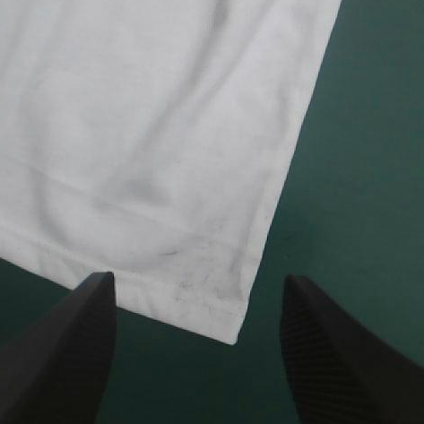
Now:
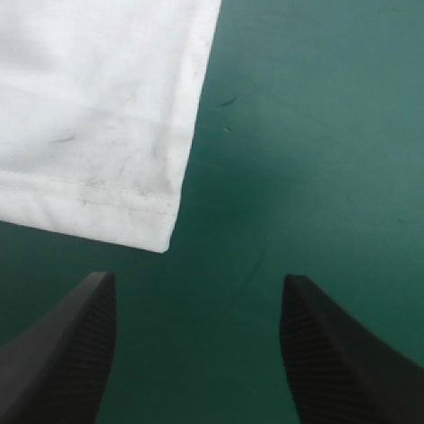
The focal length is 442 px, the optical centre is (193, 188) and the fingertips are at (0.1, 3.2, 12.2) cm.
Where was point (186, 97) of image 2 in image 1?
[258, 232]
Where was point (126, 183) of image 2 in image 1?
[208, 288]
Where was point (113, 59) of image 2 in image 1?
[210, 203]
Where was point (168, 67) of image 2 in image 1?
[247, 211]
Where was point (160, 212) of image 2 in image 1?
[232, 313]
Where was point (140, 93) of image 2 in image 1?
[225, 226]
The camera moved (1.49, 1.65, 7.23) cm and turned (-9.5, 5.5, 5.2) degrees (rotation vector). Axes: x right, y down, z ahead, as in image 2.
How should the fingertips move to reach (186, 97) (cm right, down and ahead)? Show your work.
Match in image 1: (258, 232)
Lens distortion: small
Without the rotation = (258, 232) rotated by (9.5, -5.5, -5.2) degrees = (215, 154)
Parallax in y = 154 − 97 = 57 px
Pixels from centre = 154 − 188 = -34 px
Depth = (focal length × move down − pixels from centre × move ahead) / parallax = (442 × 1.65 − (-34) × 7.23) / 57 = (729.3 − (-245.82)) / 57 = 975.12 / 57 = 17.1 cm
Right of the camera = (x − centre x) × depth / focal length = (186 − 193) × 17.1 / 442 = -0.3 cm
Down from the camera = (y − centre y) × depth / focal length = (97 − 188) × 17.1 / 442 = -3.5 cm
From the fingertips = (right, down, depth) − fingertips = (-0.3, -3.5, 17.1) − (0.1, 3.2, 12.2) = (-0.4, -6.7, 4.9) cm
Would closing now pinch that exact spot? no
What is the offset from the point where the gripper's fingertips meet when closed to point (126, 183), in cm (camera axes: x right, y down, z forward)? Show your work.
Match in image 1: (208, 288)
Lens distortion: small
Without the rotation = (208, 288) rotated by (9.5, -5.5, -5.2) degrees = (171, 213)
Parallax in x = 171 − 126 = 45 px
Pixels from centre = 171 − 193 = -22 px
Depth = (focal length × move right − pixels from centre × move ahead) / parallax = (442 × 1.49 − (-22) × 7.23) / 45 = (658.58 − (-159.06)) / 45 = 817.64 / 45 = 18.2 cm
Right of the camera = (x − centre x) × depth / focal length = (126 − 193) × 18.2 / 442 = -2.8 cm
Down from the camera = (y − centre y) × depth / focal length = (183 − 188) × 18.2 / 442 = -0.2 cm
From the fingertips = (right, down, depth) − fingertips = (-2.8, -0.2, 18.2) − (0.1, 3.2, 12.2) = (-2.9, -3.4, 6.0) cm
Would closing now pinch that exact spot? no
